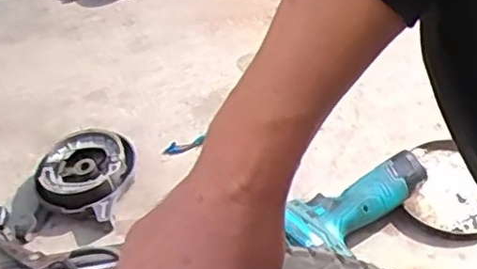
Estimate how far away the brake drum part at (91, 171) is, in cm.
80.7
